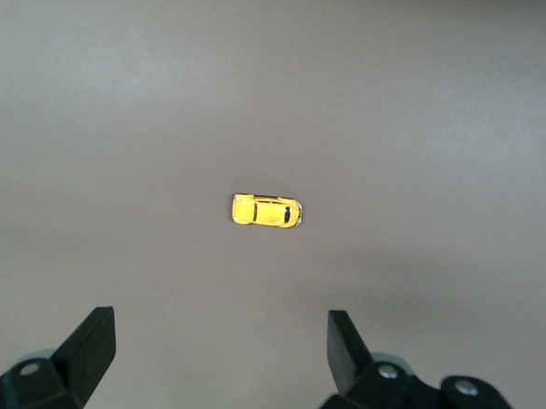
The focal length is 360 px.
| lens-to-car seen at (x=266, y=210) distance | 56.1 cm |
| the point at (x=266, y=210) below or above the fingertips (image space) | above |
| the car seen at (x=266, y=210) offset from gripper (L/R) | 4.3 cm to the right |
